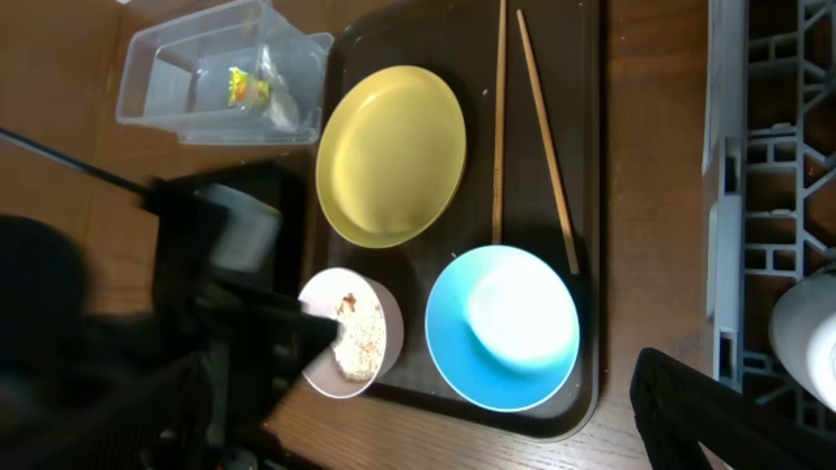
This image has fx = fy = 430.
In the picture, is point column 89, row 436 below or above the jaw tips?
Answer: below
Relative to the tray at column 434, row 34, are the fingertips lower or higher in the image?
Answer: lower
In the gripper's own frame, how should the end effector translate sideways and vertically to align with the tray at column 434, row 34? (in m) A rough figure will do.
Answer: right: 0.02m and up: 0.08m
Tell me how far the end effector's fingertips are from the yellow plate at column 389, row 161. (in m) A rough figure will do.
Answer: 0.36m
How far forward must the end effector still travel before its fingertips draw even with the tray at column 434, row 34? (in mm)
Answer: 402mm
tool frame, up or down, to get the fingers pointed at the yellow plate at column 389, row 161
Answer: down
